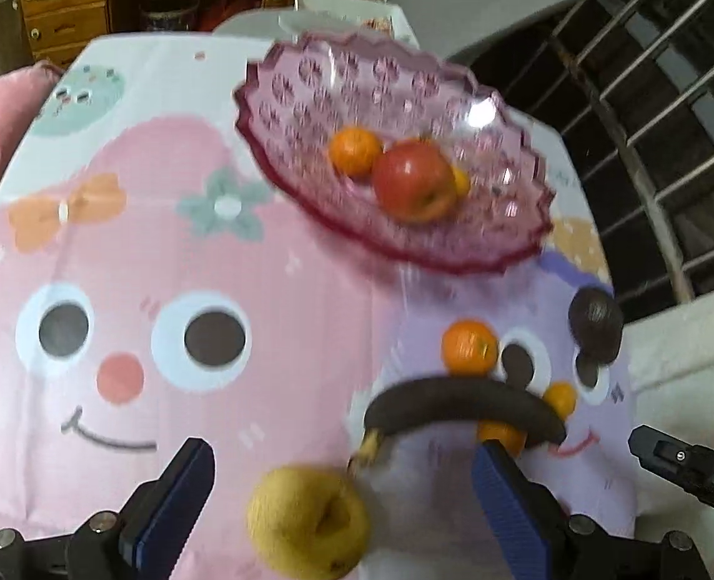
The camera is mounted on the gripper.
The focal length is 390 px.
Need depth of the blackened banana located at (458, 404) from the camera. Approximately 24.0 cm.
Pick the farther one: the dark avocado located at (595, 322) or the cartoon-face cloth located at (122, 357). The dark avocado.
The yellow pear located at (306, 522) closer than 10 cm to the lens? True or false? False.
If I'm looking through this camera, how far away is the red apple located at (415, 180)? Approximately 27.5 cm.
